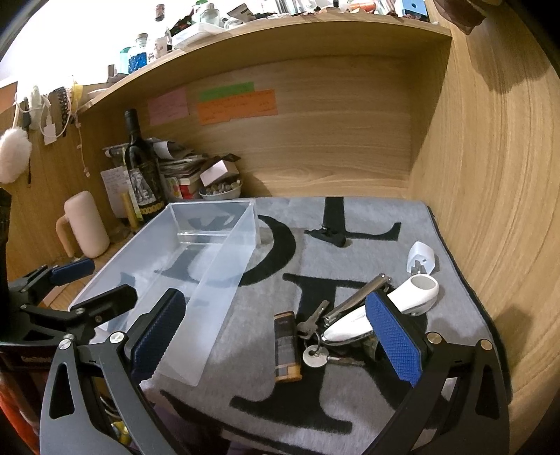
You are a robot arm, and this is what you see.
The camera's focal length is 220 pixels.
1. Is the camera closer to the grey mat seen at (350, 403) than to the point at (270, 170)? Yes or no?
yes
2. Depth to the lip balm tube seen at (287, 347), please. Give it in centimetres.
18.0 centimetres
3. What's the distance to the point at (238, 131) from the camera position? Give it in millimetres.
488 millimetres
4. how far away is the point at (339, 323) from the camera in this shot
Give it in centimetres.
18.6 centimetres
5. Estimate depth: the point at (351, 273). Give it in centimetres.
27.4 centimetres
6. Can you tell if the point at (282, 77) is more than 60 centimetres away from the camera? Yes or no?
no
